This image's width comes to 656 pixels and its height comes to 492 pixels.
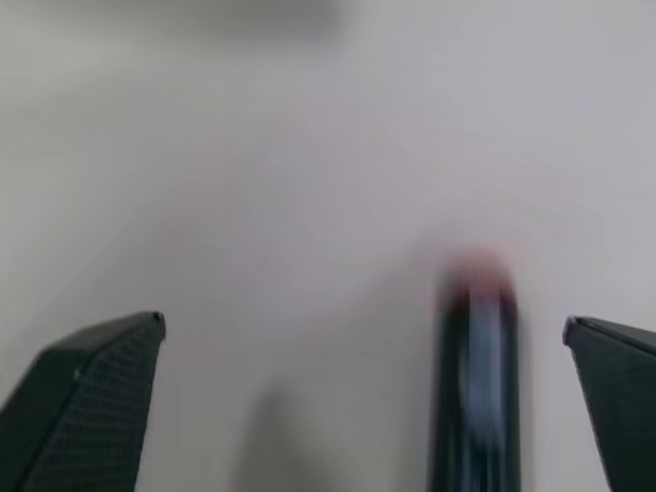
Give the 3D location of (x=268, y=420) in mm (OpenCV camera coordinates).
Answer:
(-12, 36, 118)

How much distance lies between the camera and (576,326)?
9.7 centimetres

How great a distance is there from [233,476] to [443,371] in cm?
4.9

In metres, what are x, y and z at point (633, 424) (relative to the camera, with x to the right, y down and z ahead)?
(0.043, 0.025, 0.082)

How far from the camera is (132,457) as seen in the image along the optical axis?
0.084 m

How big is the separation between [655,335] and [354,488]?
0.062 metres

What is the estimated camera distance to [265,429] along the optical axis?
11.7 cm

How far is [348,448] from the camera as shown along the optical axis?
11.6 cm

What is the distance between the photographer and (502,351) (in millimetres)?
123

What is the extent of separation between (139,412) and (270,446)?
0.036 meters

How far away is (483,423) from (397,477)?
0.020m

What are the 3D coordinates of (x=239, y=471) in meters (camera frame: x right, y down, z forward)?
(-0.018, 0.045, 0.112)

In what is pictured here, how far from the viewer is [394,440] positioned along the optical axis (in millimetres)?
117

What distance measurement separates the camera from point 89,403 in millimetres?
69

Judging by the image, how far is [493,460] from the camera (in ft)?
0.363

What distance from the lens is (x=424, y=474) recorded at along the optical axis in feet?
0.372
